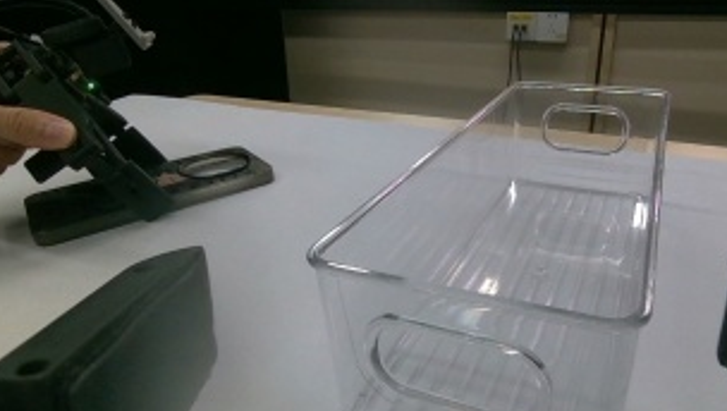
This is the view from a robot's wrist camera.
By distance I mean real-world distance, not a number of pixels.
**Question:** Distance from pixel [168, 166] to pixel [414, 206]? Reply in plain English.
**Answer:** In the real scene, pixel [414, 206] and pixel [168, 166] are separated by 27.9 cm, point to point.

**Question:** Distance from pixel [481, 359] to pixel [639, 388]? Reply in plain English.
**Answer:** In the real scene, pixel [639, 388] and pixel [481, 359] are separated by 7.8 cm, point to point.

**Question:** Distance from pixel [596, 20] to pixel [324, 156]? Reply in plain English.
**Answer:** In the real scene, pixel [324, 156] and pixel [596, 20] are separated by 121.3 cm, point to point.

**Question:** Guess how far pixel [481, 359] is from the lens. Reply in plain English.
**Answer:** Looking through the camera, pixel [481, 359] is about 16.9 cm away.

